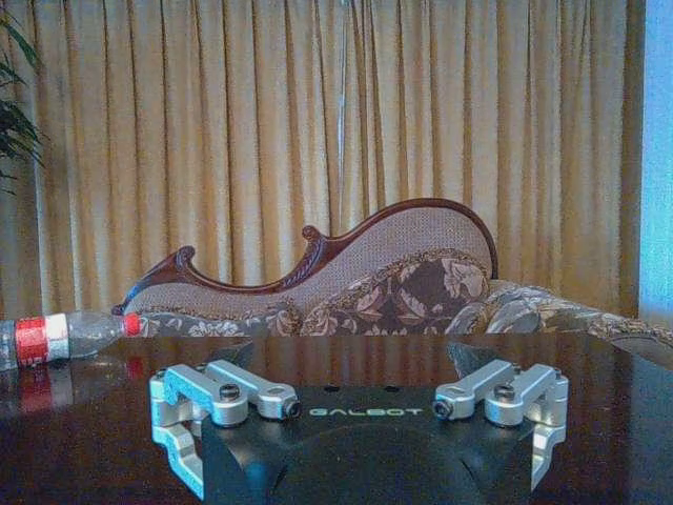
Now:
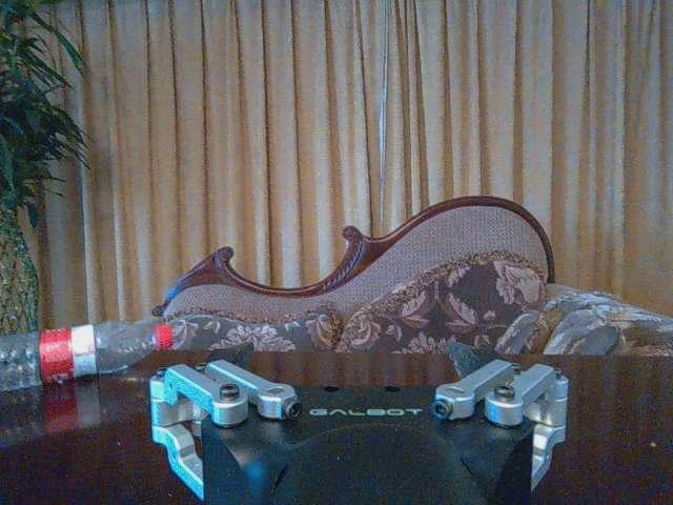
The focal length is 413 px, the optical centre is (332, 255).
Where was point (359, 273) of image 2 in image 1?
[317, 270]
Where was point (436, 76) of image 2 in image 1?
[392, 83]
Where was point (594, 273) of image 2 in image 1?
[535, 270]
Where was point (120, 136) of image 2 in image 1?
[76, 133]
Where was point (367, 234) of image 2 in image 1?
[326, 233]
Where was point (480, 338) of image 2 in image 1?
[429, 329]
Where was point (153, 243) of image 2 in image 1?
[111, 242]
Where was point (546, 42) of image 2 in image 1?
[492, 56]
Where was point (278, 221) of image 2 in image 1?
[239, 221]
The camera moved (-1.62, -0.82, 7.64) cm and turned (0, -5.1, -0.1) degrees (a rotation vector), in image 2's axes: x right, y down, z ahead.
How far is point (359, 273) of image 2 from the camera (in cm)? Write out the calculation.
In image 1: (317, 270)
Lens distortion: small
Without the rotation = (317, 270) rotated by (0, 5.1, 0.1) degrees = (354, 270)
Shift in x = 354 − 359 = -5 px, too small to triangulate
Depth ≈ 174.4 cm
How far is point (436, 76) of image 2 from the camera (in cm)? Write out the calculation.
In image 1: (392, 83)
Lens distortion: small
Without the rotation = (392, 83) rotated by (0, 5.1, 0.1) degrees = (430, 80)
Shift in x = 430 − 436 = -6 px, too small to triangulate
Depth ≈ 217.4 cm
